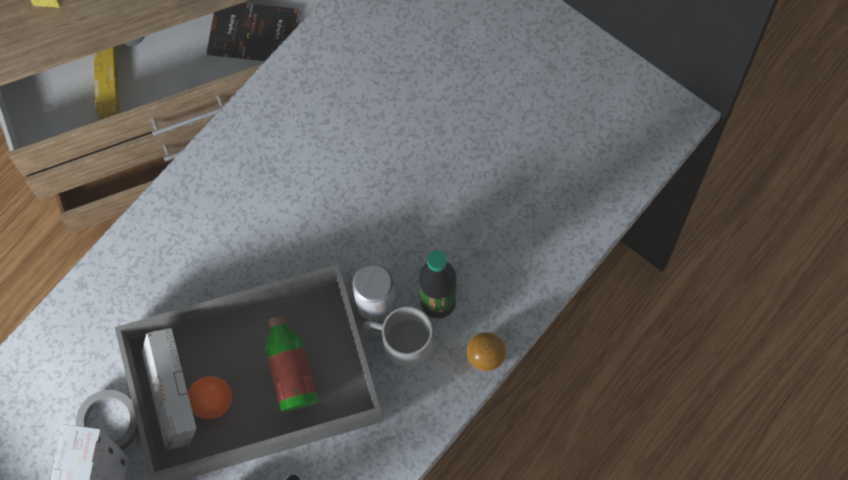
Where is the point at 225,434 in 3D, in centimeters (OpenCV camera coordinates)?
(-32.6, 32.0, 257.7)

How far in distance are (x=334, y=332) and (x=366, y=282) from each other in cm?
14.2

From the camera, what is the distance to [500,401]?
349.9 centimetres

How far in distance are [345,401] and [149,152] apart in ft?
3.003

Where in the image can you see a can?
[374,292]

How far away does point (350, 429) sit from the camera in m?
2.565

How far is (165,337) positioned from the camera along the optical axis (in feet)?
8.306

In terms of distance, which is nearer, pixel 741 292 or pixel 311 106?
pixel 311 106

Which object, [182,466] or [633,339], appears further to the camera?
[633,339]

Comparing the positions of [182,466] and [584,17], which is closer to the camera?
[182,466]

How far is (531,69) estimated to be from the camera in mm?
2783

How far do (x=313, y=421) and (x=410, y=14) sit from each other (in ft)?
2.498

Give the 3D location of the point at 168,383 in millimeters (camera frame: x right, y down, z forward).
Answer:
(-408, 229, 2503)

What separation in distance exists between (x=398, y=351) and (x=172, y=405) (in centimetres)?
38.6

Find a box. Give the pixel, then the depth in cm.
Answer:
(168, 389), 249.9 cm

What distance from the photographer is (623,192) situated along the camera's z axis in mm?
2705

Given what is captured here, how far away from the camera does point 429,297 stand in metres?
2.531

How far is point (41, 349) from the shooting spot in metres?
2.632

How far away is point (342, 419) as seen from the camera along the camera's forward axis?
2.508m
